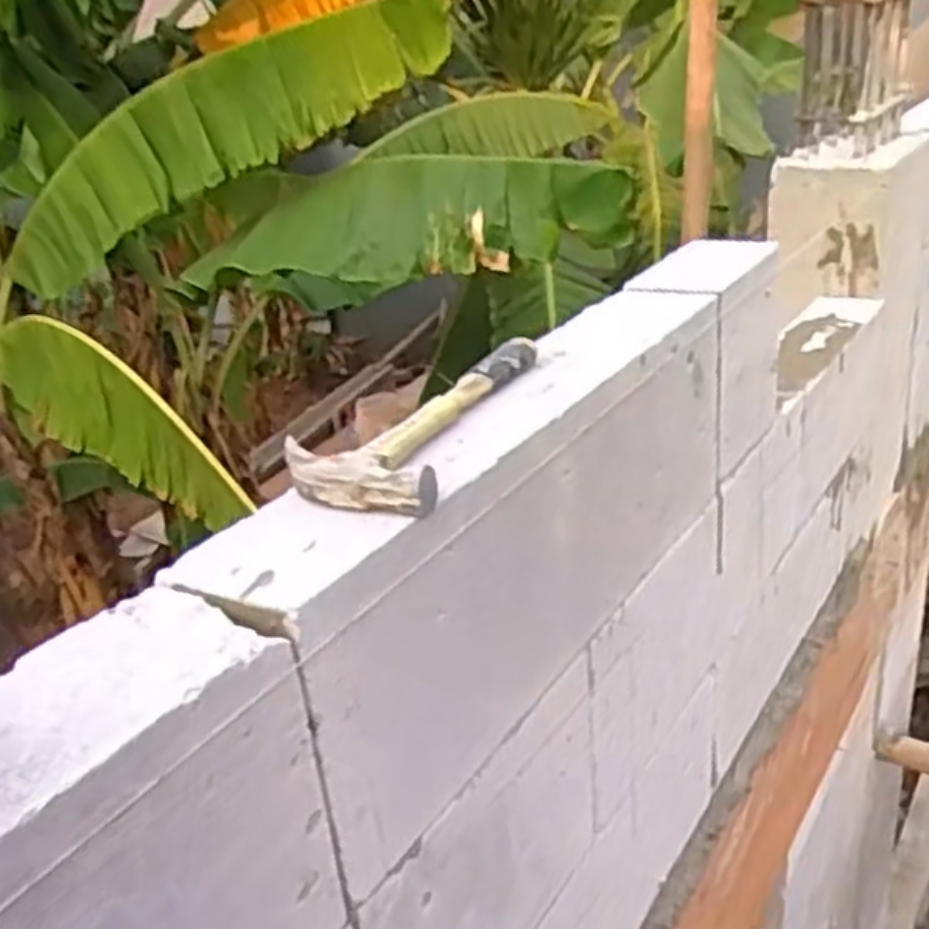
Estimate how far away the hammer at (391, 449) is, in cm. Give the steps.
Edges: (288, 470), (536, 358)
Real span across the line of sight ≈ 18.4 cm
Span in pixels = √((536 - 288)² + (470 - 358)²) = 272 px
Focal length ≈ 1030 px
Distance = focal length · real span / span in pixels = 1030 · 18.4 / 272 = 69.7 cm
